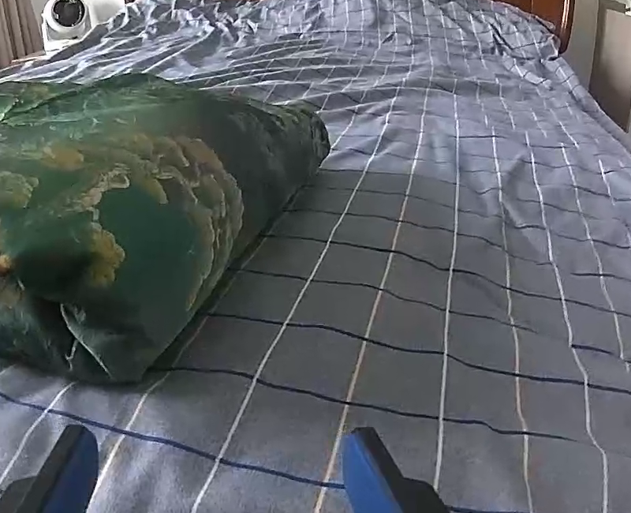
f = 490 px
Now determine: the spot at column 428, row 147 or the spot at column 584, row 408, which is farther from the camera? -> The spot at column 428, row 147.
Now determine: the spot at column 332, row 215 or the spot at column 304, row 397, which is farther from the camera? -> The spot at column 332, row 215.
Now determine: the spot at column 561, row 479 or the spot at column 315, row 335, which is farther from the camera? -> The spot at column 315, row 335.
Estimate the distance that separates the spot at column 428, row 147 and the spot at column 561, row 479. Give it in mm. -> 470 mm.
